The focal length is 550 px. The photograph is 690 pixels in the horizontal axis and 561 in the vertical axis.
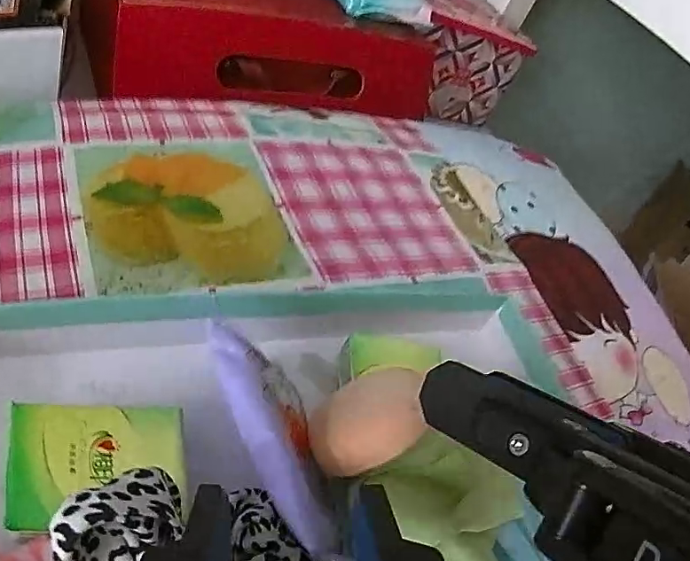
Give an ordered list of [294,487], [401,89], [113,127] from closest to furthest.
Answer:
[294,487] → [113,127] → [401,89]

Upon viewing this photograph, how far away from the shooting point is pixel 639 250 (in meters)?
1.523

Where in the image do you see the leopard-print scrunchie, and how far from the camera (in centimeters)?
(112,533), 11.4 centimeters

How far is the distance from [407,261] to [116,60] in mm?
276

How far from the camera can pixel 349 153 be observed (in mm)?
387

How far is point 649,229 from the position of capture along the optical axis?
4.922ft

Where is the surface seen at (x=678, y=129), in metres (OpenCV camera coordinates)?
(0.957, -0.462, 1.311)

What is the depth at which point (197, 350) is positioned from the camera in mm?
229

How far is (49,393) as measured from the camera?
0.188 metres

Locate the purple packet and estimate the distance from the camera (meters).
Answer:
[262, 418], 0.164 meters

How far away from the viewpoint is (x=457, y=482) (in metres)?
0.189

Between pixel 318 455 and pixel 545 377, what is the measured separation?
0.151 m

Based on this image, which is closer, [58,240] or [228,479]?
[228,479]

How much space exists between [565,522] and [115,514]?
0.338ft

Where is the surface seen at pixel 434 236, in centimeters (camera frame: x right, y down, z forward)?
(6.0, -3.0, 36.2)

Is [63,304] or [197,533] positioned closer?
[197,533]

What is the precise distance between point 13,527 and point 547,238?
0.405 metres

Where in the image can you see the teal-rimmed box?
(200, 312)

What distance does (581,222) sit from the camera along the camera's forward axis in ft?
1.522

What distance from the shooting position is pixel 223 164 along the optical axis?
0.324m
